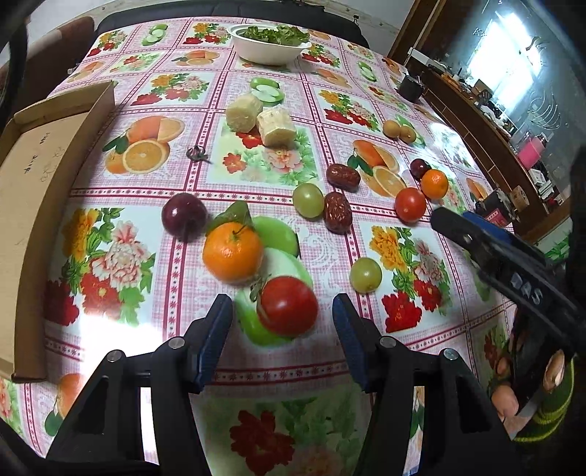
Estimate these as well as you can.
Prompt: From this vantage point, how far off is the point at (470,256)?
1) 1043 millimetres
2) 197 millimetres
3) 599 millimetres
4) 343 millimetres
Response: 2

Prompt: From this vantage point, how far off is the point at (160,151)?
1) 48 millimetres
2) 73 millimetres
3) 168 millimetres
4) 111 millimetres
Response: 3

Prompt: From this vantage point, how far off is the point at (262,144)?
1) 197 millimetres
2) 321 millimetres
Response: 1

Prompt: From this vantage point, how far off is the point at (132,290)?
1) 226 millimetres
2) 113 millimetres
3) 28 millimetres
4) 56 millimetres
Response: 2

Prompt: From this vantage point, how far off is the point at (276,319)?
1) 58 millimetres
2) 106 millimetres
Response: 2

